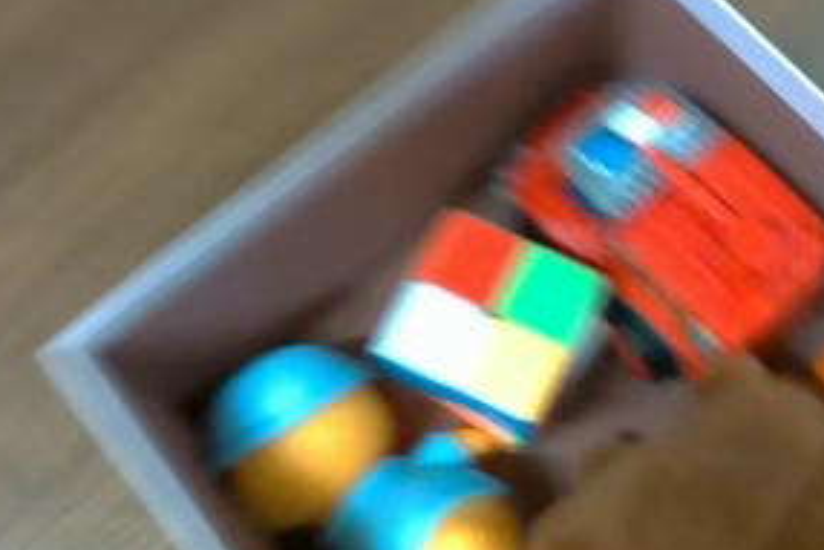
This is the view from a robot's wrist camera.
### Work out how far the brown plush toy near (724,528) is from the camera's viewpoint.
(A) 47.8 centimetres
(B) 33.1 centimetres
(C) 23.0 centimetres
C

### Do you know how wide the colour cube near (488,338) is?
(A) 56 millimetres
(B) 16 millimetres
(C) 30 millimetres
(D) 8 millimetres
A

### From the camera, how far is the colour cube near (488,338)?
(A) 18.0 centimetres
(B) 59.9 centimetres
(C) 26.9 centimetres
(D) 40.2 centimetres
C

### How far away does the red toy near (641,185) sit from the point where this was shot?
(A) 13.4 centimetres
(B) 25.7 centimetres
B

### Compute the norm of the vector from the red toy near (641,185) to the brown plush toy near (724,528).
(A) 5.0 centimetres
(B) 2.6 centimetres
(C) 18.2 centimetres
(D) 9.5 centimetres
D

